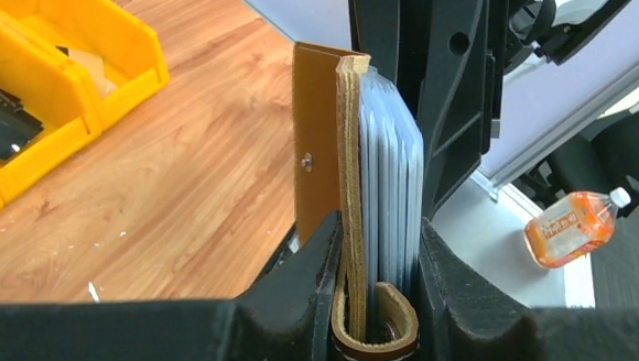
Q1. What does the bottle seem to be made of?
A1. Clear plastic

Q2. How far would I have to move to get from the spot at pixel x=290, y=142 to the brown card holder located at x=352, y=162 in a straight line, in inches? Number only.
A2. 24.3

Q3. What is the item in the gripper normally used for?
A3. It is used to hold and carry cards.

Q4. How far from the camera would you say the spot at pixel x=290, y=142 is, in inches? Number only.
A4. 28.1

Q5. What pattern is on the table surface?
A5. Woodgrain

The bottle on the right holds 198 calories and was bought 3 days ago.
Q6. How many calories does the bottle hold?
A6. The bottle holds 198 calories.

